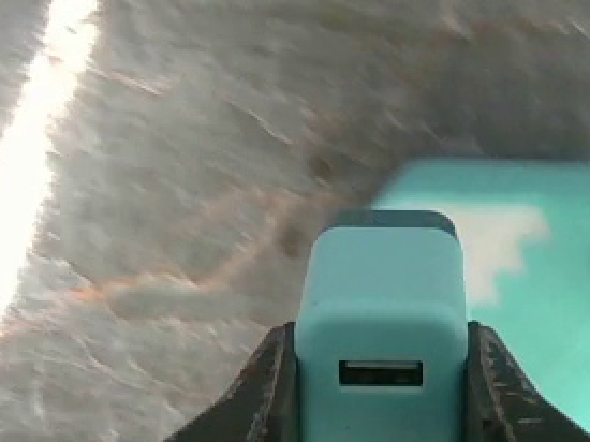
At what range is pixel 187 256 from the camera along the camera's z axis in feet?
0.870

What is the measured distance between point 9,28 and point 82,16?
0.066ft

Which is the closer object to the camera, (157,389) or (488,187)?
(488,187)

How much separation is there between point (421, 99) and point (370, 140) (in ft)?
0.068

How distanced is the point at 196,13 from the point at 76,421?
0.131 metres

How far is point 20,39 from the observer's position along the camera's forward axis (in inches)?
9.76

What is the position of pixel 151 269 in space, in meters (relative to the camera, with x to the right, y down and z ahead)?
(-0.043, 0.015, 0.265)

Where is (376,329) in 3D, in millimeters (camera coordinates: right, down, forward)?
(12, 16, 122)

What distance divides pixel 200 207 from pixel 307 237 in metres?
0.034

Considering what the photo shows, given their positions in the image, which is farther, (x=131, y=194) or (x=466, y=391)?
(x=131, y=194)

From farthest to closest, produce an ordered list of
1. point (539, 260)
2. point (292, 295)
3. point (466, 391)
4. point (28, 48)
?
1. point (292, 295)
2. point (28, 48)
3. point (539, 260)
4. point (466, 391)

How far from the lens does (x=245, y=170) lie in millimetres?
262

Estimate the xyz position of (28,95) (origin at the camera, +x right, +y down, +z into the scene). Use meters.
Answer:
(-0.075, -0.036, 0.251)

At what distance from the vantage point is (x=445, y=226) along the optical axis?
155 mm

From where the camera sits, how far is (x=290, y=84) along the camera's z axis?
0.848ft

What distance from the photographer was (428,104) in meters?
0.264

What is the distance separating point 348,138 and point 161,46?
6.2cm

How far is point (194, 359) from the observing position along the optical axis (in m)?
0.272

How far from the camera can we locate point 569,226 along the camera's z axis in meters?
0.210

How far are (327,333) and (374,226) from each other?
3.5 centimetres

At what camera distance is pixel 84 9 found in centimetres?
24.8

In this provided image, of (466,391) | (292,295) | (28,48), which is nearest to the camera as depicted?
(466,391)

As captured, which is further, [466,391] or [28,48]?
[28,48]
